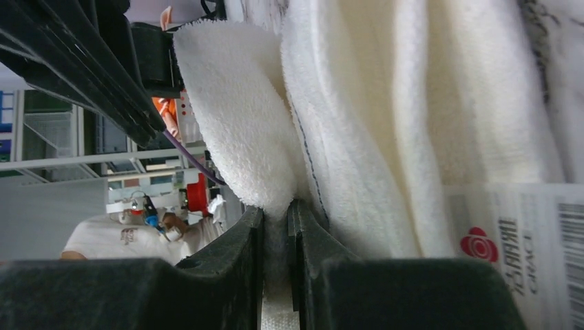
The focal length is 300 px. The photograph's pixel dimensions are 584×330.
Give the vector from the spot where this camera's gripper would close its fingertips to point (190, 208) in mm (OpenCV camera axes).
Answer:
(-380, 137, 960)

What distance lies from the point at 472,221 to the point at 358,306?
0.064 meters

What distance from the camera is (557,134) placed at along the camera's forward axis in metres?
0.059

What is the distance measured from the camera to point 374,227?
0.101m

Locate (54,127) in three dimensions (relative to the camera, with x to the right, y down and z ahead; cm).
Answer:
(-159.3, -26.4, 196.2)

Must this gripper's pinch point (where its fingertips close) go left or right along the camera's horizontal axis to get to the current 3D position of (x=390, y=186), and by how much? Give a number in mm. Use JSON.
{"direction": "right", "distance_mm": 38}

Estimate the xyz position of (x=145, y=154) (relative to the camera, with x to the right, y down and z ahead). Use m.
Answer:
(-1.010, -0.087, 2.020)

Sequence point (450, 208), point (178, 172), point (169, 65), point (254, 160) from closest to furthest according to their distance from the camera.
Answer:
point (450, 208) → point (254, 160) → point (169, 65) → point (178, 172)

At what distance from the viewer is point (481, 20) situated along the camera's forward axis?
6.8 centimetres

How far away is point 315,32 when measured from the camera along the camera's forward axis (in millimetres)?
103

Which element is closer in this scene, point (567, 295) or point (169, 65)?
point (567, 295)

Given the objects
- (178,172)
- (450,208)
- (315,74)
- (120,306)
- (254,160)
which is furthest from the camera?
(178,172)

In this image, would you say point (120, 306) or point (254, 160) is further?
point (254, 160)

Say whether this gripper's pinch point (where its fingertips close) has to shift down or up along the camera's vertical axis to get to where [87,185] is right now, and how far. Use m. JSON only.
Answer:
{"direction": "down", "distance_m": 0.128}

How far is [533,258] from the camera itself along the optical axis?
66mm

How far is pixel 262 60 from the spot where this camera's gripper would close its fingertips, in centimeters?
7.3

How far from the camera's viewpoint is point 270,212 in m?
0.129

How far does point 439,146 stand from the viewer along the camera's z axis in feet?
0.287

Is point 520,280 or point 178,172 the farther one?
point 178,172

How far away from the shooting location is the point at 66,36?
0.093m

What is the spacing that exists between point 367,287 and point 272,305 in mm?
117

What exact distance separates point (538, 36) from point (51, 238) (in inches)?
110.70

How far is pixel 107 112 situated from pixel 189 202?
1066 mm

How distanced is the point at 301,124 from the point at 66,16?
88 mm

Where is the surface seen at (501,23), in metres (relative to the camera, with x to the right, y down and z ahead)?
(0.045, -0.031, 0.064)

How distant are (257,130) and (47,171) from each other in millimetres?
2563

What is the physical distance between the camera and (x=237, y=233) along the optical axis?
0.096m
